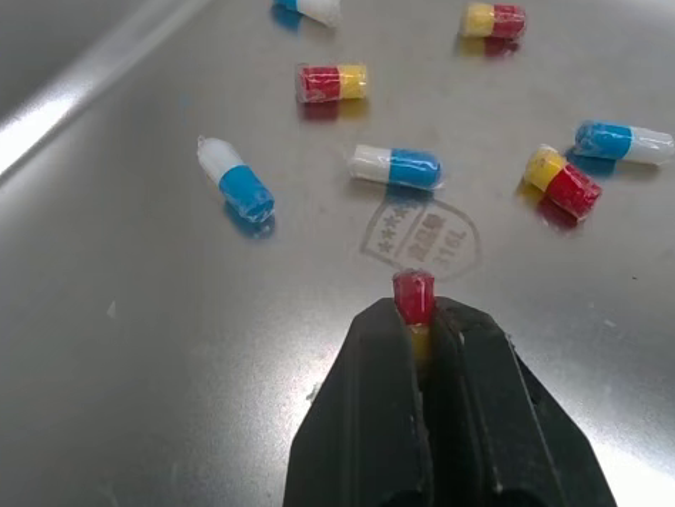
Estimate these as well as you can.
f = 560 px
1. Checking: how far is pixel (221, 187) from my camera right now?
Approximately 0.115m
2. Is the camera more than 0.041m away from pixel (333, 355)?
Yes
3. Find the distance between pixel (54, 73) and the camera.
Approximately 0.130m
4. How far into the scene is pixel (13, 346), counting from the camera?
Approximately 0.097m
